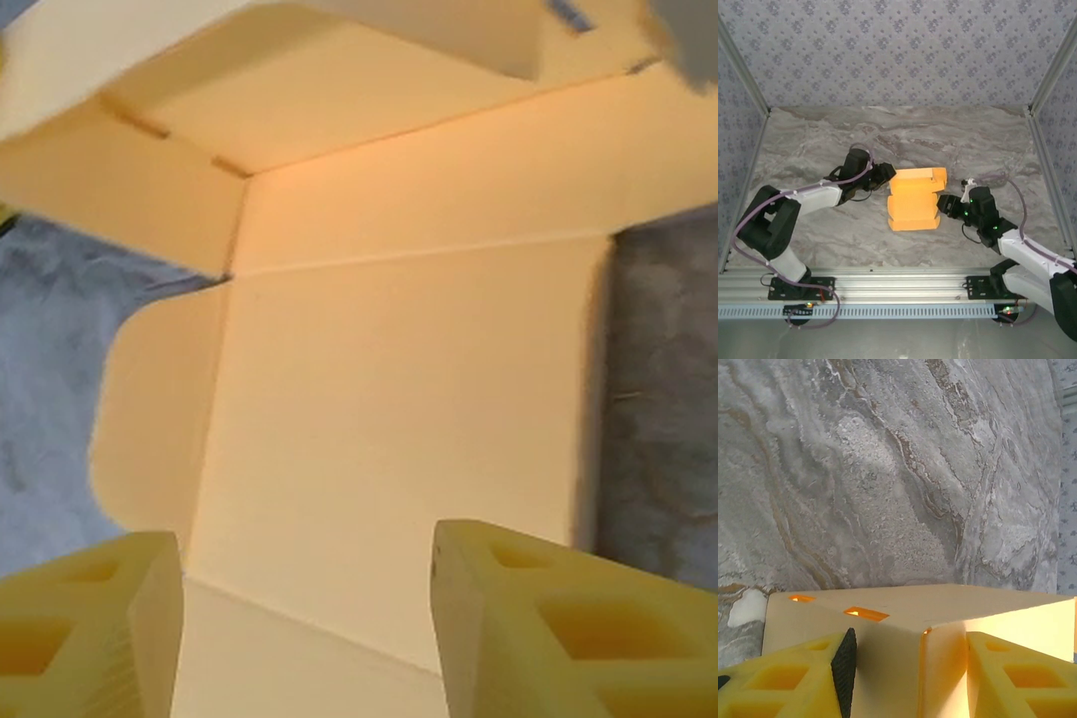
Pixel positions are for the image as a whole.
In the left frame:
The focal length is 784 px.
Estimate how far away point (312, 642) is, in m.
0.208
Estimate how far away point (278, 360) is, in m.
0.246
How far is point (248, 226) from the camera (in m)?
0.274
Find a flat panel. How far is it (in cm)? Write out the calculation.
Position in the image: (402, 389)
Edges: (384, 650), (406, 260)
Span in pixels = √((406 − 384)² + (650 − 260)²) = 391 px
Actual span ≈ 10.1 cm
Depth = focal length × actual span / span in pixels = 784 × 10.1 / 391 = 20.3 cm
